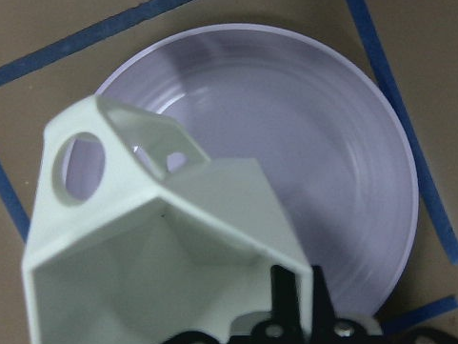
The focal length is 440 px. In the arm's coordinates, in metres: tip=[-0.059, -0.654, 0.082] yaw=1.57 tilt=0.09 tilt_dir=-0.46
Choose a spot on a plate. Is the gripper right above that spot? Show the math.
Plate: at (263, 93)
Going straight down, the gripper lands at: (295, 200)
Error right in the picture: about -0.018 m
Error up in the picture: about 0.061 m
Picture right, in the arm's axes = (cos(yaw), sin(yaw)) = (cos(1.57), sin(1.57)) = (0.001, 1.000)
Picture up, in the arm's axes = (-sin(yaw), cos(yaw)) = (-1.000, 0.001)
Move = error right * picture right + error up * picture up = -0.018 * (0.001, 1.000) + 0.061 * (-1.000, 0.001) = (-0.061, -0.018) m
Goal = tip + move = (-0.059, -0.654) + (-0.061, -0.018) = (-0.120, -0.672) m
Distance to move = sqrt((-0.061)^2 + (-0.018)^2) = 0.064 m
Lined up (within 0.02 m)? 0.064 >= 0.02, so no
